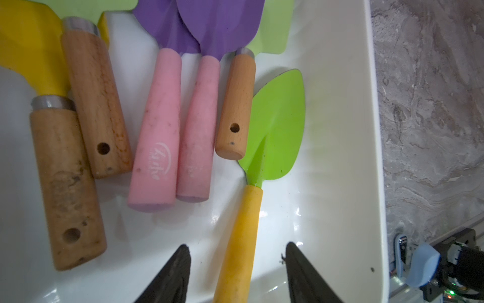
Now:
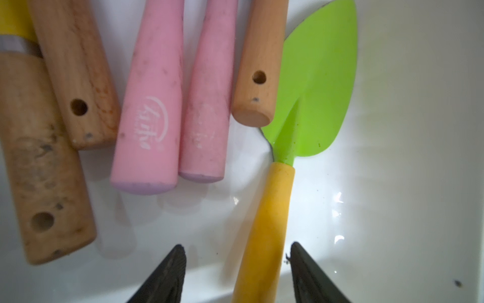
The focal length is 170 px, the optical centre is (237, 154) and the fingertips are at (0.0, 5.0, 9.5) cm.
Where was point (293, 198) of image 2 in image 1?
[261, 212]
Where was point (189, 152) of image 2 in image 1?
[184, 180]
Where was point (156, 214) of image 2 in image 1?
[150, 230]
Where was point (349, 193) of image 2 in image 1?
[304, 208]
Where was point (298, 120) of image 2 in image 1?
[264, 152]
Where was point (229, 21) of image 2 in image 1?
[214, 87]
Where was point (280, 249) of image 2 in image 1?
[253, 254]
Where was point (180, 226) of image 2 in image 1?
[170, 239]
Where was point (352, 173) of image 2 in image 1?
[306, 192]
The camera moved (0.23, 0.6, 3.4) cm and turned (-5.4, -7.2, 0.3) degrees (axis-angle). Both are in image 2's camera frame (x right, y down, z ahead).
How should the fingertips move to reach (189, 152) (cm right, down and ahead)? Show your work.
Match in image 1: (184, 180)
Lens distortion: small
Without the rotation = (184, 180) rotated by (5.4, 7.2, -0.3) degrees = (207, 163)
Parallax in x = 207 - 189 = 18 px
Pixels from centre = 207 - 237 = -30 px
Depth = (focal length * move right - pixels from centre * move ahead) / parallax = (170 * 0.23 - (-30) * 3.4) / 18 = (39.1 - (-102)) / 18 = 141.1 / 18 = 7.8 cm
Right of the camera = (x - centre x) * depth / focal length = (189 - 237) * 7.8 / 170 = -2.2 cm
Down from the camera = (y - centre y) * depth / focal length = (152 - 154) * 7.8 / 170 = -0.1 cm
Offset = (right, down, depth) - fingertips = (-2.2, -0.1, 7.8) - (0.0, 5.0, 9.5) = (-2.2, -5.1, -1.7) cm
Would the fingertips close on that exact spot? no
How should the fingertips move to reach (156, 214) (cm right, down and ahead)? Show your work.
Match in image 1: (150, 230)
Lens distortion: small
Without the rotation = (150, 230) rotated by (5.4, 7.2, -0.3) degrees = (178, 208)
Parallax in x = 178 - 156 = 22 px
Pixels from centre = 178 - 237 = -59 px
Depth = (focal length * move right - pixels from centre * move ahead) / parallax = (170 * 0.23 - (-59) * 3.4) / 22 = (39.1 - (-200.6)) / 22 = 239.7 / 22 = 10.9 cm
Right of the camera ~ -5.2 cm
Down from the camera ~ 3.6 cm
Offset = (right, down, depth) - fingertips = (-5.2, 3.6, 10.9) - (0.0, 5.0, 9.5) = (-5.2, -1.4, 1.4) cm
Would the fingertips close on that exact spot? no
